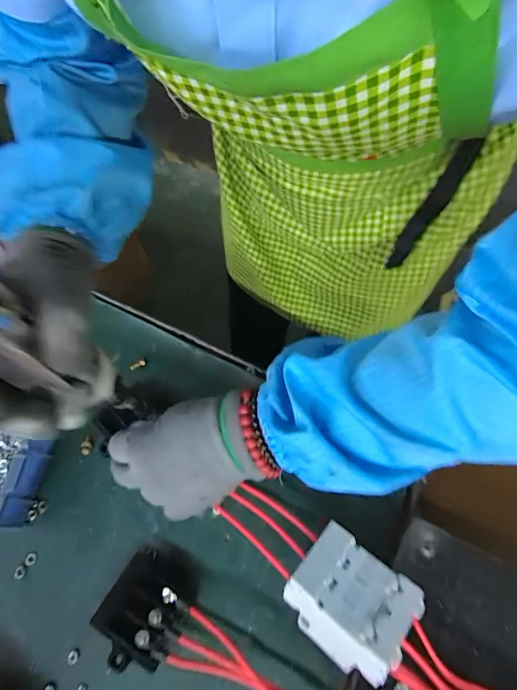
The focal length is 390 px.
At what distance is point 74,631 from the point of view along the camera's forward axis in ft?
1.029

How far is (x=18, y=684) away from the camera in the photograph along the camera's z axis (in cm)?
29.8

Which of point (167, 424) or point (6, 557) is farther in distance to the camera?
point (6, 557)

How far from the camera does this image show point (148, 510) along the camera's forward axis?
1.157 ft

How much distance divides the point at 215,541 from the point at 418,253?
403 mm

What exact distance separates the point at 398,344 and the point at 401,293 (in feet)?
1.072

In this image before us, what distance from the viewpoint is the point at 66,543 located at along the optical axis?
347 millimetres

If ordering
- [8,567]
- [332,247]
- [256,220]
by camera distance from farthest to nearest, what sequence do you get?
[256,220] > [332,247] > [8,567]

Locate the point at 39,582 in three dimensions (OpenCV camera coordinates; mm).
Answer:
(-187, 203, 332)

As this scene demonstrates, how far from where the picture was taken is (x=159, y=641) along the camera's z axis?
11.46 inches

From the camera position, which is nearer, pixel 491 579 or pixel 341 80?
pixel 341 80

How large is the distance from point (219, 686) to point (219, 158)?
1.902ft

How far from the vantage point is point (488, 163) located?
0.384 m

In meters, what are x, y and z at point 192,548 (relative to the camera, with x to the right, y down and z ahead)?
(-0.058, 0.179, 0.342)

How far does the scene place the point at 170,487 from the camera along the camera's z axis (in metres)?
0.285

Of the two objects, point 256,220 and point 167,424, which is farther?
point 256,220

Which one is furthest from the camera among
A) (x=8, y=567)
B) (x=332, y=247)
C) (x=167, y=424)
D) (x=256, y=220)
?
(x=256, y=220)

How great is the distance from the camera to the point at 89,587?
0.329 m

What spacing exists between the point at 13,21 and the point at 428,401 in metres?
0.369

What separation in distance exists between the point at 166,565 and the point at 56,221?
287 millimetres

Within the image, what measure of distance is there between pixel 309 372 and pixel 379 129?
0.472 feet

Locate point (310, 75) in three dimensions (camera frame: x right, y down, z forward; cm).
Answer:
(2.2, -11.5, 16.6)

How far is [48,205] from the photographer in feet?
0.860
